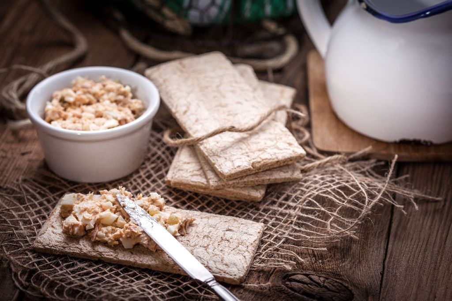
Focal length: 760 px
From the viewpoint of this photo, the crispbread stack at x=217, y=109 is 481 millimeters away.
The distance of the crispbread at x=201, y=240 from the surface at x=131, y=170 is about 82 millimeters.
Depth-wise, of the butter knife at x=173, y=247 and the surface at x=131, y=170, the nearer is the butter knife at x=173, y=247.
